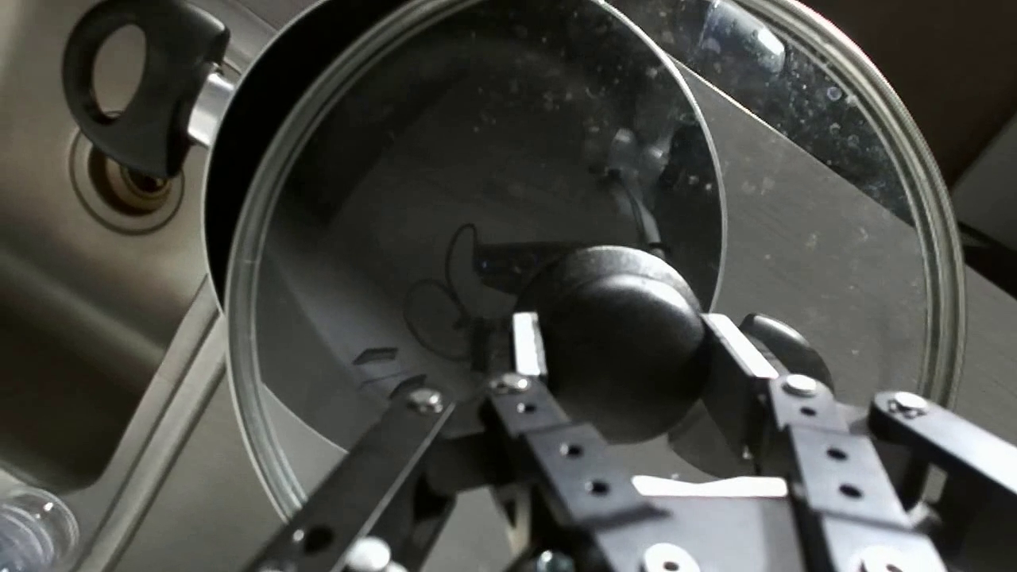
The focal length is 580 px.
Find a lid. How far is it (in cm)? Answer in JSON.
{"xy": [524, 129], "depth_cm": 20.9}
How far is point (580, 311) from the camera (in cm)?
15.9
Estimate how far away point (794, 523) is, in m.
0.089
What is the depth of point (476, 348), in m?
0.216
